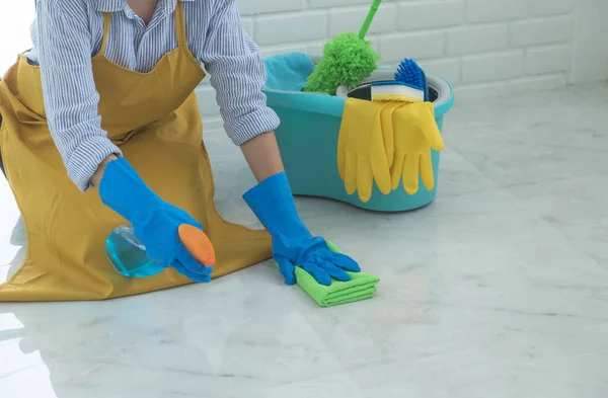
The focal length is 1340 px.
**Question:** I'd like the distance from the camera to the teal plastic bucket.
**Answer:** 9.8ft.

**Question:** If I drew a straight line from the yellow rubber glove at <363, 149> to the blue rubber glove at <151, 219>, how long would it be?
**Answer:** 1.9ft.

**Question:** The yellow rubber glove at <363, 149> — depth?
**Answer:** 9.3ft.

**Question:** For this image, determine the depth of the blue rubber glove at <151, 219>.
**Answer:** 8.0ft.

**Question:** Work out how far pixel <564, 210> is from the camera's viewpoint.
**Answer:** 9.8ft.

